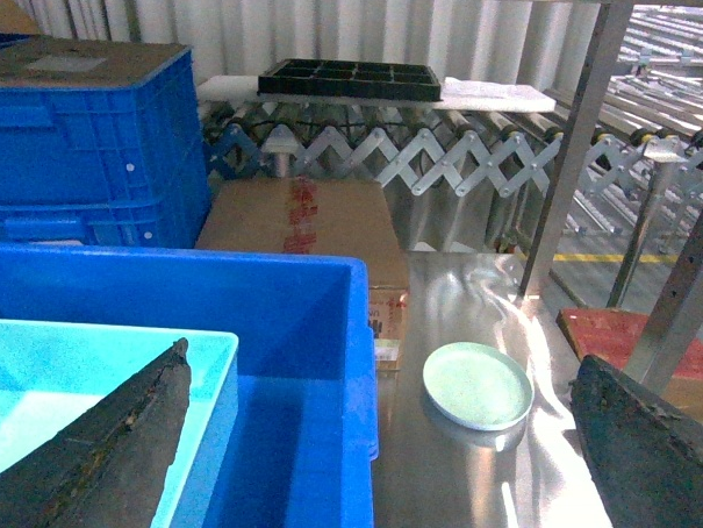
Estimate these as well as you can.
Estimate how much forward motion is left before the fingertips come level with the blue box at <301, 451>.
25.0 cm forward.
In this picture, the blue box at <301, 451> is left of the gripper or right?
I'm going with left.
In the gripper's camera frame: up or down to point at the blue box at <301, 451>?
It's down.
